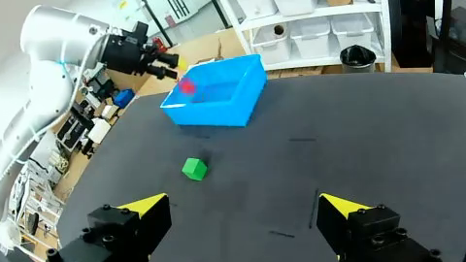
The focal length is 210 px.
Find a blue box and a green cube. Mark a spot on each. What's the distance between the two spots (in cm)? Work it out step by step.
Blue box: at (226, 108), depth: about 38.4 cm
Green cube: at (195, 168), depth: about 35.3 cm
Offset across the image: about 12.2 cm
Depth offset = 38.4 - 35.3 = 3.1 cm
Distance = sqrt(offset across the image^2 + depth offset^2) = sqrt(12.2^2 + 3.1^2) = 12.6 cm
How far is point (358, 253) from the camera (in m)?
0.065
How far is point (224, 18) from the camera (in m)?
3.218
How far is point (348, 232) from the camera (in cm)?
7.7
